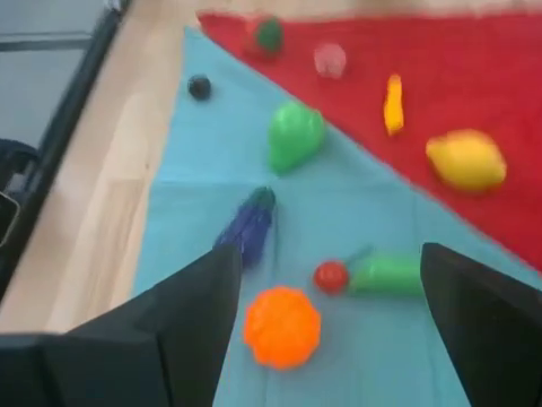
the orange toy fruit near column 281, row 335 lateral position vs fingertips: Left by 24 mm
forward gap from the fingertips along the tool axis to the orange toy fruit near column 281, row 335: 90 mm
distance from fingertips to the small red fruit near column 331, row 271: 157 mm
Up/down to aim the gripper at the orange toy fruit near column 281, row 335 (camera frame): Down
